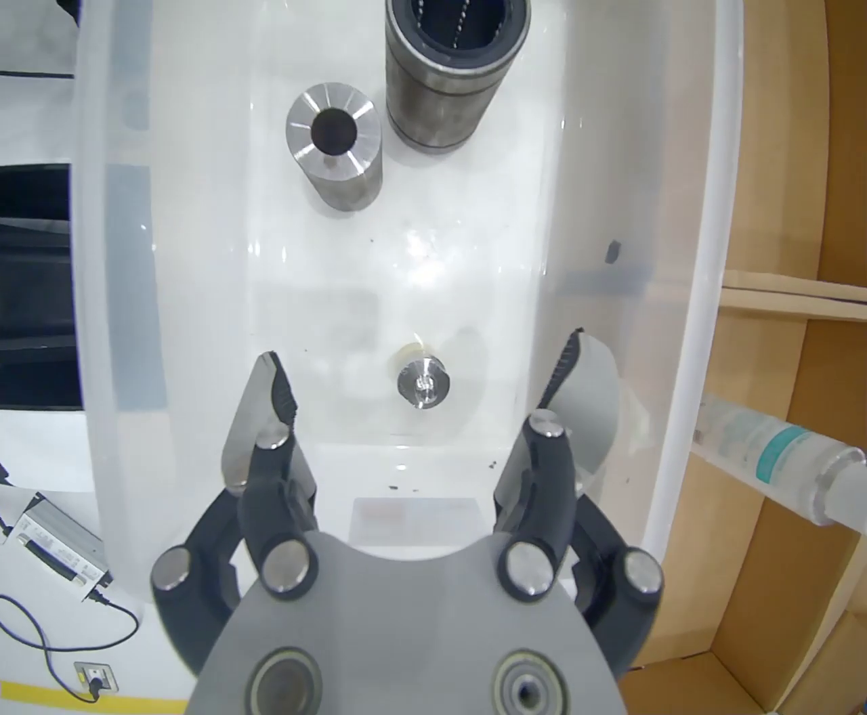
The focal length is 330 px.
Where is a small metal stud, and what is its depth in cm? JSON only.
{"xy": [423, 385], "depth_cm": 15.0}
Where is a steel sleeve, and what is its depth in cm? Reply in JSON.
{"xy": [336, 145], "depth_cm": 13.3}
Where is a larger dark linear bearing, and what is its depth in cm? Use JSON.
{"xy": [451, 69], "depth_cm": 10.9}
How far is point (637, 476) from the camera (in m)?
0.123
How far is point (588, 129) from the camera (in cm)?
15.9
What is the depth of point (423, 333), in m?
0.194
